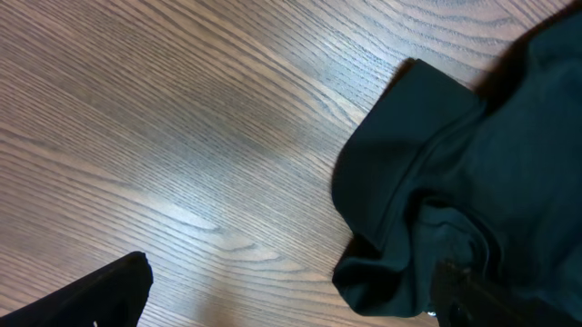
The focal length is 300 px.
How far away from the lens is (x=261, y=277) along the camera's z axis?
12.09 inches

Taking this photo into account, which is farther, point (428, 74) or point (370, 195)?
point (370, 195)

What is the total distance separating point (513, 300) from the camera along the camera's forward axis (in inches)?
2.58

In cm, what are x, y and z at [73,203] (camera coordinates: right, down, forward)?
(-19.8, 3.5, 26.4)

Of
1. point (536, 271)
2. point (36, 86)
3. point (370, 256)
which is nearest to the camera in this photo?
point (36, 86)

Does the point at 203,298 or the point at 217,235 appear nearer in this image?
the point at 217,235

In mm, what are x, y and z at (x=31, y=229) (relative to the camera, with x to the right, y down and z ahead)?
(-242, 61, 271)

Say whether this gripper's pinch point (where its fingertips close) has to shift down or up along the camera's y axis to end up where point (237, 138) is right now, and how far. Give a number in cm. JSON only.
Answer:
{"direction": "up", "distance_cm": 5.6}

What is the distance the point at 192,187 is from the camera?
0.27 m

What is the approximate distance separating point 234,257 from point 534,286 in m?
0.33

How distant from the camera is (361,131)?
0.26 meters

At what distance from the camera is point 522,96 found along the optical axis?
25.0 cm

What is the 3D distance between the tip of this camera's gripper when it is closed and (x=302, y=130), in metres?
0.17

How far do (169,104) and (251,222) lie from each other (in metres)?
0.13

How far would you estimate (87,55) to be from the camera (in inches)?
8.75

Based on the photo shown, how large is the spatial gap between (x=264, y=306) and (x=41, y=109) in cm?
27.6

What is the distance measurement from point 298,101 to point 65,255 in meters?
0.27

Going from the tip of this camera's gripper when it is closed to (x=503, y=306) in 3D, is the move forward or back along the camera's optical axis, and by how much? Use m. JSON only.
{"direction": "back", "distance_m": 0.030}

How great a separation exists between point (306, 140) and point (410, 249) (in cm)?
15.0

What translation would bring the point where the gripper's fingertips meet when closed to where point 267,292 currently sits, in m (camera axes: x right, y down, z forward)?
(-0.025, 0.104, 0.220)

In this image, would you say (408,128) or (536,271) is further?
(536,271)

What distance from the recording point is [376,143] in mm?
259

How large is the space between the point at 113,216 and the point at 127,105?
0.351 feet

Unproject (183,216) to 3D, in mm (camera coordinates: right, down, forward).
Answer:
(-102, 49, 276)

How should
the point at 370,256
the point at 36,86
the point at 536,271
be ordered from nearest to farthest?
the point at 36,86, the point at 370,256, the point at 536,271

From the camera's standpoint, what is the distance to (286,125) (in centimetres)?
25.1

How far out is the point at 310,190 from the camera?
0.27 metres
